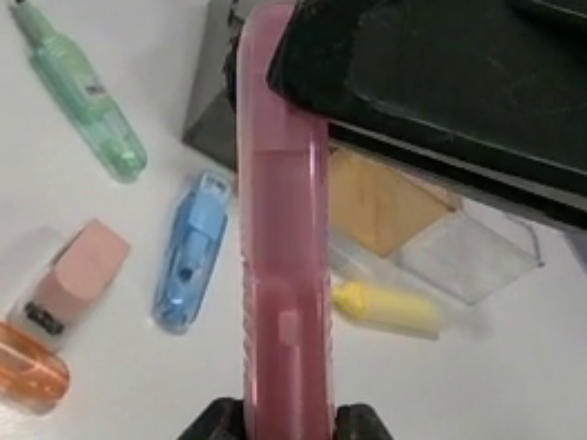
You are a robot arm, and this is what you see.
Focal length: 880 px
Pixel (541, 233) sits 74.2 cm from the camera.
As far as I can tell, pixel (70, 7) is 52.0 cm from the camera.
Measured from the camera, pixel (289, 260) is 12.4 cm away.
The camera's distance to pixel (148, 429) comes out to 38.8 cm.
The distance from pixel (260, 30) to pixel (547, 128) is 4.2 cm.
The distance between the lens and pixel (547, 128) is 12.3 cm.
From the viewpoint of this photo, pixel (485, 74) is 12.1 cm away.
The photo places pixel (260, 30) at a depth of 12.4 cm.
